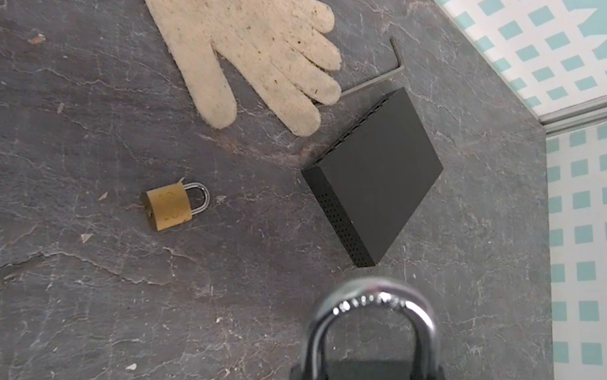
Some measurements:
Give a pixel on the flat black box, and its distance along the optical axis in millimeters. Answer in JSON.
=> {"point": [374, 184], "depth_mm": 402}
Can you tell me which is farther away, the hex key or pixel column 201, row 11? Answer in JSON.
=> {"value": "hex key"}
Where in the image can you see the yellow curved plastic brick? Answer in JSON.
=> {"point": null}
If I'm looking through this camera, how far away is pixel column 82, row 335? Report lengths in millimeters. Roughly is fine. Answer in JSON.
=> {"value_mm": 267}
